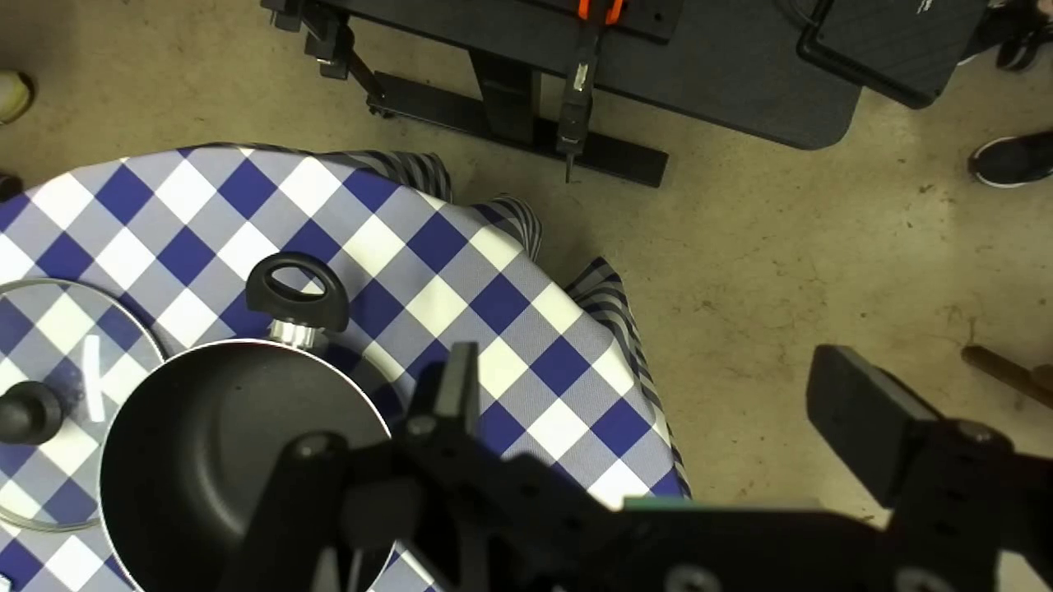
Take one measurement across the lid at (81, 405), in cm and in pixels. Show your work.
True size ≈ 23.7 cm
Opposite edges: (81, 284), (81, 528)
Apparent size = 528 - 284 = 244 px
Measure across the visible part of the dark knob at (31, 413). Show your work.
True size ≈ 5.6 cm
Opposite edges: (31, 381), (31, 444)
Apparent size = 444 - 381 = 63 px
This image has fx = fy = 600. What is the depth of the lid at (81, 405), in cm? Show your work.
Depth = focal length × true size / apparent size = 600 × 23.7 / 244 = 58.3 cm
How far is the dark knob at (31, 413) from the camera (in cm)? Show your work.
Depth = focal length × true size / apparent size = 600 × 5.6 / 63 = 53.3 cm
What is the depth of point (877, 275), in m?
1.253
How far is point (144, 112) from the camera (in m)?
1.260
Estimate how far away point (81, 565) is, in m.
0.589
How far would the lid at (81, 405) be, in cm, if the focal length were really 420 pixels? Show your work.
Depth = focal length × true size / apparent size = 420 × 23.7 / 244 = 40.8 cm
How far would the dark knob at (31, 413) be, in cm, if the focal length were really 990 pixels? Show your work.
Depth = focal length × true size / apparent size = 990 × 5.6 / 63 = 88.0 cm
